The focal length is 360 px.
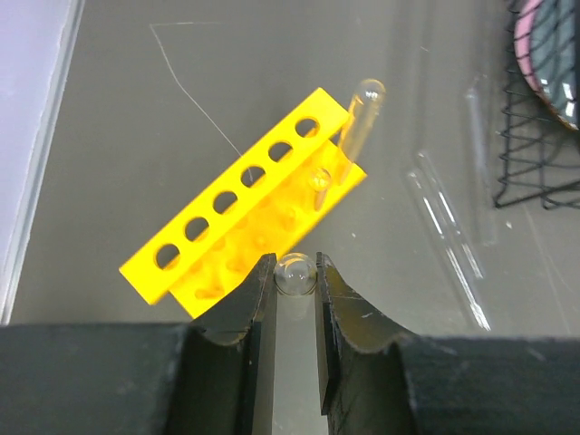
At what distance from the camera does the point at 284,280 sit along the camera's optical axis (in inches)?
4.94

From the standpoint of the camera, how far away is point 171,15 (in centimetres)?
43.3

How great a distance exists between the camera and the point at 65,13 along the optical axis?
439mm

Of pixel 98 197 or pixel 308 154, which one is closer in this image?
pixel 308 154

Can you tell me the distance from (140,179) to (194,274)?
12.7cm

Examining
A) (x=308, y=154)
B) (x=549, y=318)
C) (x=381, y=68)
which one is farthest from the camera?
(x=381, y=68)

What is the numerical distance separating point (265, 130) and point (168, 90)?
0.13 metres

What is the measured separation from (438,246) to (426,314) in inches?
2.83

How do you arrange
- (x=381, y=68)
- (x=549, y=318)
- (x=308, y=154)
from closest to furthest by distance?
(x=308, y=154) → (x=549, y=318) → (x=381, y=68)

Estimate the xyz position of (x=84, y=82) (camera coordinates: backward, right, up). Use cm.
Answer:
(-41.5, -24.9, 16.1)

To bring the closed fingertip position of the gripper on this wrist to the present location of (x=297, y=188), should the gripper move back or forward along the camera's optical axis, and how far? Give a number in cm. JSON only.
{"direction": "forward", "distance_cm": 19.3}

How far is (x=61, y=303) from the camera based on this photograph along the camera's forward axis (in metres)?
0.36

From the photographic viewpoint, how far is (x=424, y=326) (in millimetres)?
357

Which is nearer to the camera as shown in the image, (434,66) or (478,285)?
(478,285)

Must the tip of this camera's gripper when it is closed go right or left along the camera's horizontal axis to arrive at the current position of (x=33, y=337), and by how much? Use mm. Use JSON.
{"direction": "left", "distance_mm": 26}

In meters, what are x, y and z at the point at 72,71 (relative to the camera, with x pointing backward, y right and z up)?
(-0.418, -0.265, 0.176)

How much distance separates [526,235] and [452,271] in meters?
0.09

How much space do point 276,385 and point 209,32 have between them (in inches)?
16.08

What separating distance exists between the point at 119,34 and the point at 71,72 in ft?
0.24

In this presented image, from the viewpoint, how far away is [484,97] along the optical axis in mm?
408

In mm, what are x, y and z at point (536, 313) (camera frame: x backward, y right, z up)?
(-359, 248, -98)

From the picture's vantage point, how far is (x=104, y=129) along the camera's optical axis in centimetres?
40.3

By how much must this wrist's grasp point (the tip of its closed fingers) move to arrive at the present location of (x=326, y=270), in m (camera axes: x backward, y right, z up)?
(0.028, 0.010, 0.001)

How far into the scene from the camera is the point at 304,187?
1.134 ft

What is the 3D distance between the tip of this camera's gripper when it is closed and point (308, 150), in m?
0.17

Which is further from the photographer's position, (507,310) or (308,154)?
(507,310)

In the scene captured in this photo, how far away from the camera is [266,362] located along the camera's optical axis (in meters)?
0.08
